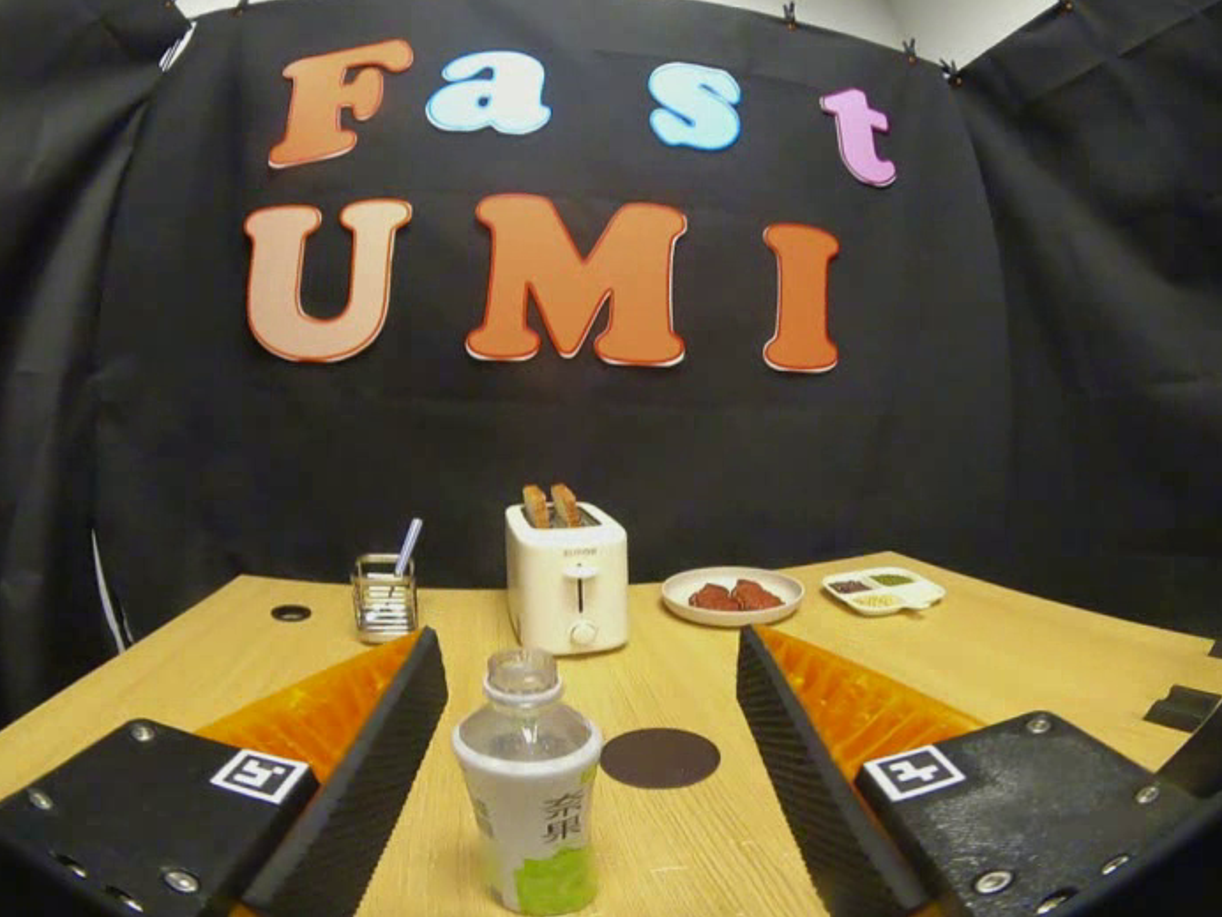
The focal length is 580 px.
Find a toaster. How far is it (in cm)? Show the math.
Pixel: (560, 560)
Edge pixels: (507, 581), (627, 576)
Span in the image = sqrt((627 - 507)**2 + (581 - 576)**2) = 120 px
Real span ~ 12.4 cm
Depth = focal length * real span / span in the image = 580 * 12.4 / 120 = 59.9 cm
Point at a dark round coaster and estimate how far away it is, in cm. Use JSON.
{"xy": [656, 758], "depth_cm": 34.7}
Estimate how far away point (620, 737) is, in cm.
37.5
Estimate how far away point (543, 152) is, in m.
0.90
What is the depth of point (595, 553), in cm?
55.9
